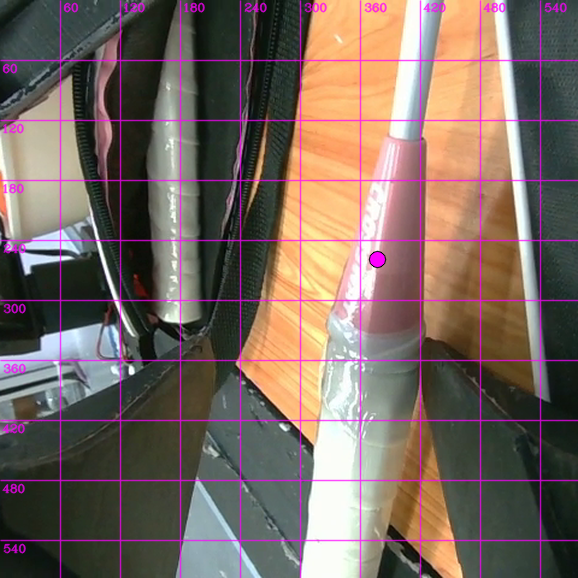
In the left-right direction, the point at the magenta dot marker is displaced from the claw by 2 centimeters right.
